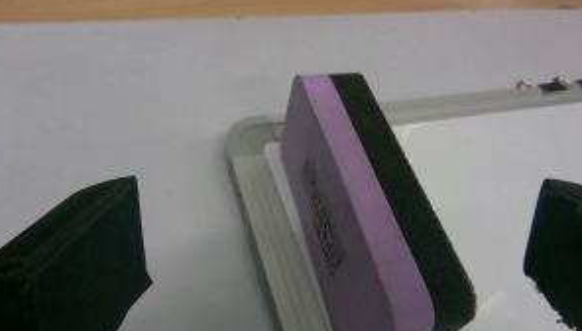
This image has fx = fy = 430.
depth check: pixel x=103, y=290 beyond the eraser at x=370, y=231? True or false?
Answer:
False.
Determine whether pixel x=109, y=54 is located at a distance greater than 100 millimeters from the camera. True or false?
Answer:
True.
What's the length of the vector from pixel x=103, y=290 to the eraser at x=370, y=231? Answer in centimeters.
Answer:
About 7.7 centimeters, straight-line.
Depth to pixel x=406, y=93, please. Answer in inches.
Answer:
Maybe 10.7 inches.
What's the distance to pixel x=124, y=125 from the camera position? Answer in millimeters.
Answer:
Its depth is about 222 millimeters.
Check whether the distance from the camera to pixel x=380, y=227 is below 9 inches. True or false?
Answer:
True.
